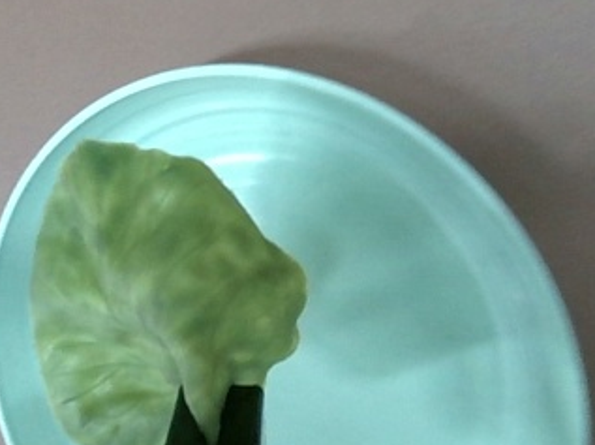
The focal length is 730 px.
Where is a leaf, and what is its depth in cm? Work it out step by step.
Location: (158, 305)
Edges: (30, 282), (297, 342)
Span in the image = sqrt((297 - 30)^2 + (342 - 282)^2) = 274 px
True span: about 5.9 cm
Depth = focal length * true span / span in the image = 730 * 5.9 / 274 = 15.7 cm
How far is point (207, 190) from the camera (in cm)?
14.8
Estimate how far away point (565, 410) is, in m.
0.190
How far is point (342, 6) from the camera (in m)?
0.222
